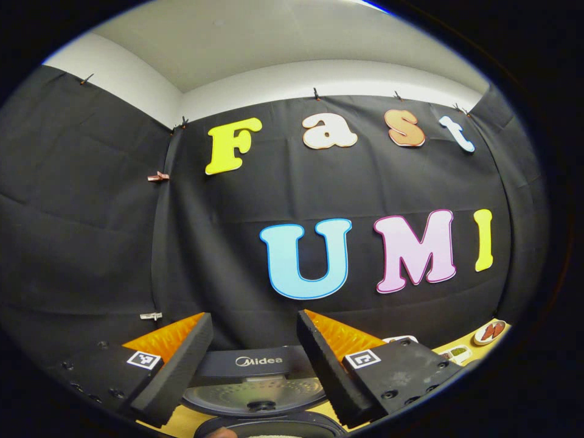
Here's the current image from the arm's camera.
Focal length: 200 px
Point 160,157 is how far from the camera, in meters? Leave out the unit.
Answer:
0.854
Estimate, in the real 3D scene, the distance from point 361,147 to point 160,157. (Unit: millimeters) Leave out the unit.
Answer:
1037
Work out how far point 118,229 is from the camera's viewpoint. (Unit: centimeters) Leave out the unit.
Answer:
55.3
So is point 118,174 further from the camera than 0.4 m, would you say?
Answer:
yes
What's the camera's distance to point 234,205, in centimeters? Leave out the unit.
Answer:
80.4
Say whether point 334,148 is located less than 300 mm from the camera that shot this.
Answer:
no
